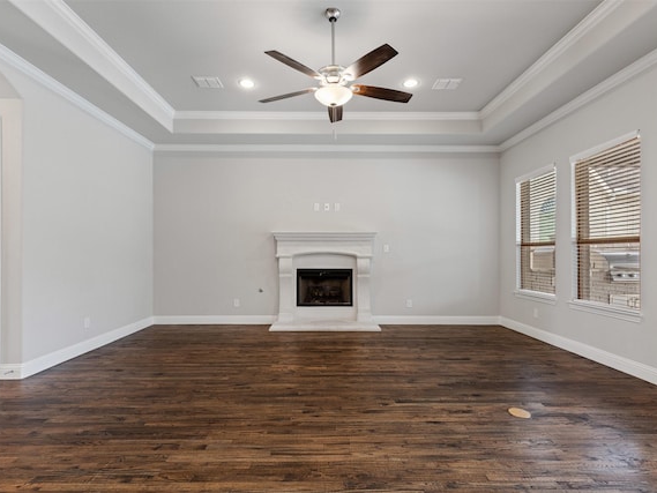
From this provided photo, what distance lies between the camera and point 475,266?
560cm

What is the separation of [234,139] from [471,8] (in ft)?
11.3

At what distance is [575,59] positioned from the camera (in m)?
3.16

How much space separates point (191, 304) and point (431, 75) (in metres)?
4.65

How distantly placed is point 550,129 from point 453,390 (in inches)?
141

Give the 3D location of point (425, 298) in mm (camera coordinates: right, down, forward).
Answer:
(1549, 832, 5562)

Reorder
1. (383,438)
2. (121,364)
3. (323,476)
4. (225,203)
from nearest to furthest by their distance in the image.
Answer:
(323,476), (383,438), (121,364), (225,203)

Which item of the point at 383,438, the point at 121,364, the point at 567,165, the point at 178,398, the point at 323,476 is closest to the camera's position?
the point at 323,476

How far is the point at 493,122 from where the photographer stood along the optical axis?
15.2ft

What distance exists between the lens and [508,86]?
162 inches

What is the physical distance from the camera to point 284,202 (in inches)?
218

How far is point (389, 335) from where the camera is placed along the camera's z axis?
4.82 metres

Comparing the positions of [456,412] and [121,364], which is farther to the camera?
[121,364]

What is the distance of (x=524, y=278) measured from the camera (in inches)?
201

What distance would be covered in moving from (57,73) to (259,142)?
2.55m

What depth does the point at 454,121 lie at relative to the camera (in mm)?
4970

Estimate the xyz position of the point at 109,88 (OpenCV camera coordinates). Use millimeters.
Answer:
(-2257, -1626, 3477)

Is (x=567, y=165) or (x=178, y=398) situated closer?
(x=178, y=398)

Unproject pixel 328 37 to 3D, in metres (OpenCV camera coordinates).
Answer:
(0.00, -1.89, 3.11)

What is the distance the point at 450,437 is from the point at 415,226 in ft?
12.5

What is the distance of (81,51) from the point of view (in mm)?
2931

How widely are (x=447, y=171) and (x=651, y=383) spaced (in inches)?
142

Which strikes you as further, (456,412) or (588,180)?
(588,180)
